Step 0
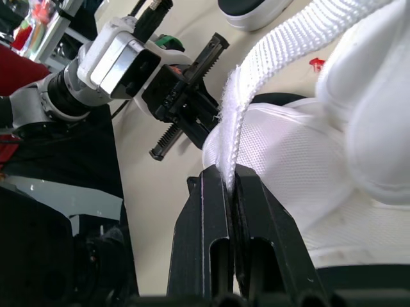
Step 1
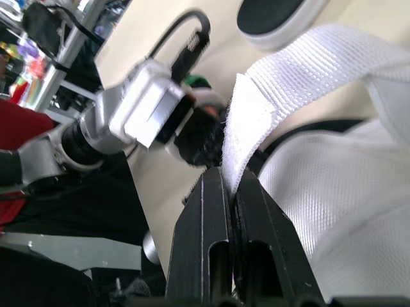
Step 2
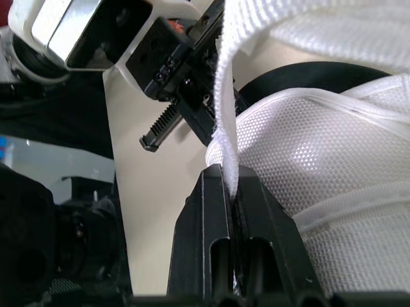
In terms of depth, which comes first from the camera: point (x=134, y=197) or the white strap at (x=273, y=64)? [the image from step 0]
white strap at (x=273, y=64)
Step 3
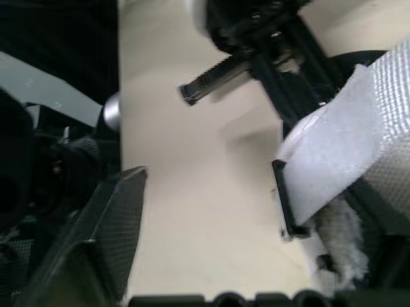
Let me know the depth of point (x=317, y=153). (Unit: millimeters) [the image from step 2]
93
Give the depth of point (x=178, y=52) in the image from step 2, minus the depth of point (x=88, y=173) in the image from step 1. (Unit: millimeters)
-201
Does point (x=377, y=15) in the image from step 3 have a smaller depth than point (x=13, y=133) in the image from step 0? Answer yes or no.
yes
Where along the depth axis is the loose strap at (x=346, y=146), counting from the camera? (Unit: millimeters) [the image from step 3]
69
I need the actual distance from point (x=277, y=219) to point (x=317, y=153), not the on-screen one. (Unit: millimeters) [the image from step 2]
41
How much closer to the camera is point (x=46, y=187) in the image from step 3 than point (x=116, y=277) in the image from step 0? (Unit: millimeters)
108
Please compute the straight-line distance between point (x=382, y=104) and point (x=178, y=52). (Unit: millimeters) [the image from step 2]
91
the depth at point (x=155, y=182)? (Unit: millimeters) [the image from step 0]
278
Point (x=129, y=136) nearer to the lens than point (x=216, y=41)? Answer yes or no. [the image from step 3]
no
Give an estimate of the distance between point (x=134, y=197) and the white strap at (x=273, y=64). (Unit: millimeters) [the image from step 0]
254
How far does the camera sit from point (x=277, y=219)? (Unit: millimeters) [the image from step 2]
65
